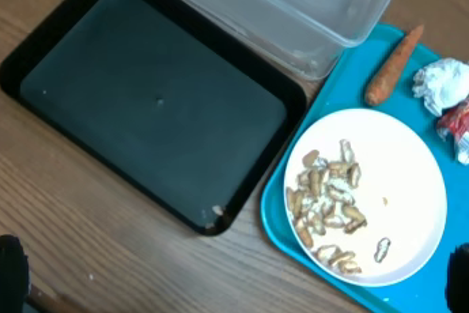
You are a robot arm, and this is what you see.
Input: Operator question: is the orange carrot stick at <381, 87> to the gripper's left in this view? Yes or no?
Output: No.
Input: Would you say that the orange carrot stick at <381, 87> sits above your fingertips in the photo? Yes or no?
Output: Yes.
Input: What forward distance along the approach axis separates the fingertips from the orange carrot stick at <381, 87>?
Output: 392 millimetres.
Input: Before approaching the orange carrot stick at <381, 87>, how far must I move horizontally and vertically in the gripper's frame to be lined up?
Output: Right by 162 millimetres; down by 132 millimetres.
